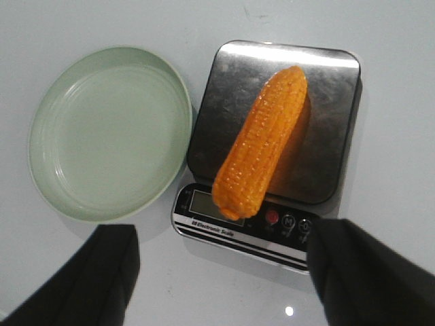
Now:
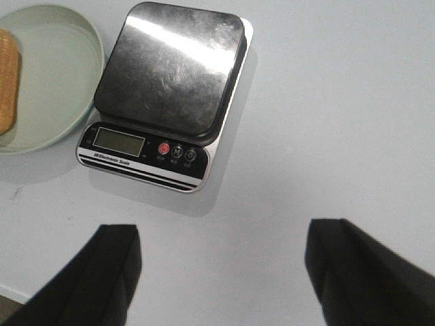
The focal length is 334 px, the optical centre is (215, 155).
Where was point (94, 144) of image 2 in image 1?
[190, 210]
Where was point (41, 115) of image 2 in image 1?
[125, 171]
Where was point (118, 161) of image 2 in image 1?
[220, 231]
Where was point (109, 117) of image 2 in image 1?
[205, 179]
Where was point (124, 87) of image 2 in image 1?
[219, 145]
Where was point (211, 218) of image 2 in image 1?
hidden
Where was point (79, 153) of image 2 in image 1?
[174, 221]
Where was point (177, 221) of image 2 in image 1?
[291, 297]
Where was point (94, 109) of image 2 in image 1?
[186, 168]
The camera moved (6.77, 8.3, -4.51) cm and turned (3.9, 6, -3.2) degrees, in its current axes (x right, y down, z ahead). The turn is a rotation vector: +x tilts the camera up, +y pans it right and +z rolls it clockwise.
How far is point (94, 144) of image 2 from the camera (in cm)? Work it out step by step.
Match in image 1: (190, 210)
Lens distortion: small
Without the rotation = (190, 210) rotated by (-3.9, -6, 3.2) degrees = (150, 232)
Parallax in y = 232 - 144 = 88 px
Pixels from centre = 232 - 155 = 77 px
Depth = (focal length * move down - pixels from centre * move ahead) / parallax = (334 * 8.3 - 77 * (-4.51)) / 88 = (2772.2 - (-347.27)) / 88 = 3119.47 / 88 = 35.4 cm
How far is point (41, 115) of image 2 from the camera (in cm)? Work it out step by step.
Match in image 1: (125, 171)
Lens distortion: small
Without the rotation = (125, 171) rotated by (-3.9, -6, 3.2) degrees = (84, 189)
Parallax in y = 189 - 115 = 74 px
Pixels from centre = 189 - 155 = 34 px
Depth = (focal length * move down - pixels from centre * move ahead) / parallax = (334 * 8.3 - 34 * (-4.51)) / 74 = (2772.2 - (-153.34)) / 74 = 2925.54 / 74 = 39.5 cm
